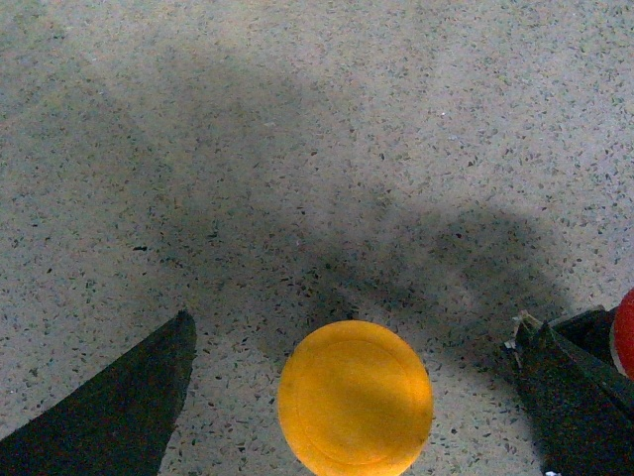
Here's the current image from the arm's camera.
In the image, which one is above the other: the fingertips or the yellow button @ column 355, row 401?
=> the fingertips
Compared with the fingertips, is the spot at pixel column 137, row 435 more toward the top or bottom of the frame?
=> bottom
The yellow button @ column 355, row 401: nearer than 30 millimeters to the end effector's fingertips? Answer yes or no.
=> yes
